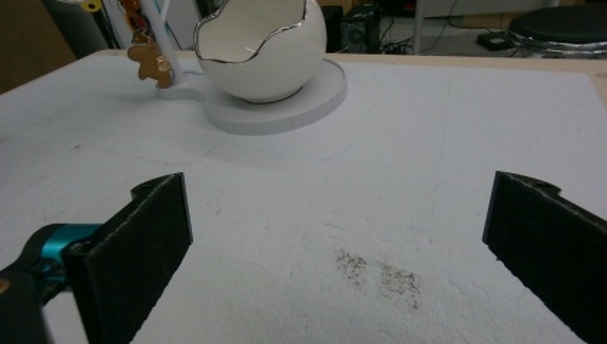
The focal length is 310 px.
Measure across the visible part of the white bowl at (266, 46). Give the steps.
Actual size ≈ 12.8 cm
Opposite edges: (196, 51), (324, 51)
Size in pixels = 324 − 196 = 128 px
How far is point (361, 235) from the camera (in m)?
0.201
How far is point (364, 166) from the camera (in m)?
0.252
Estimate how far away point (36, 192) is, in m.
0.288
